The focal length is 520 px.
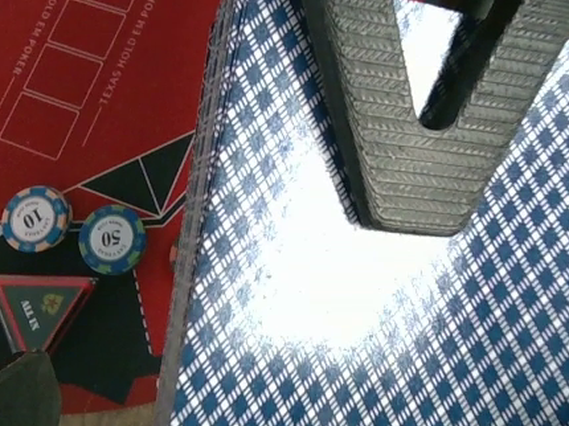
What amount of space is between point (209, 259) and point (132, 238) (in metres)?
0.250

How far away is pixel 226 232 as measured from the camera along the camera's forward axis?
71mm

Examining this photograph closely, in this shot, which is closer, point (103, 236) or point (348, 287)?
point (348, 287)

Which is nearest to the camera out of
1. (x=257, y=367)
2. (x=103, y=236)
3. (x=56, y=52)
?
(x=257, y=367)

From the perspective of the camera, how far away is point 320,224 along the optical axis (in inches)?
2.86

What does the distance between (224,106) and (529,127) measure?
4.6 centimetres

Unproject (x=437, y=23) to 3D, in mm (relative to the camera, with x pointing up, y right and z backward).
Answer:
(29, 24, -78)

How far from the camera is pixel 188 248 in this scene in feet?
0.248

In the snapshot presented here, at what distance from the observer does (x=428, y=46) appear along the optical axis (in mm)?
78

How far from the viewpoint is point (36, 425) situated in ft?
0.296

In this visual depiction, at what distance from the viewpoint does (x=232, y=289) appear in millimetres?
70

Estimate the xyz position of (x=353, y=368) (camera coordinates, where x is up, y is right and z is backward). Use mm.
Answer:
(-21, 9, -70)

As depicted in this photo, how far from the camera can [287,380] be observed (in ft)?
0.225

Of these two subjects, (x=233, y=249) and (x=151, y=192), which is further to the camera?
(x=151, y=192)

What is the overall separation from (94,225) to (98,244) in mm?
12

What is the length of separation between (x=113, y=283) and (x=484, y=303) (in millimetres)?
279

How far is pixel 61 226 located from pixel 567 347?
0.297 m

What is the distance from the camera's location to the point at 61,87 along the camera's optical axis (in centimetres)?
34.5

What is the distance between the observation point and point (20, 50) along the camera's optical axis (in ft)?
1.159

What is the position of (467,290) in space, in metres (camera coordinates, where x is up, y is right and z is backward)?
(-0.011, 0.026, -0.074)

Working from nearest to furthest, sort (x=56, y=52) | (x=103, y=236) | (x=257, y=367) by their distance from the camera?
(x=257, y=367)
(x=103, y=236)
(x=56, y=52)

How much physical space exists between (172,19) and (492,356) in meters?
0.331
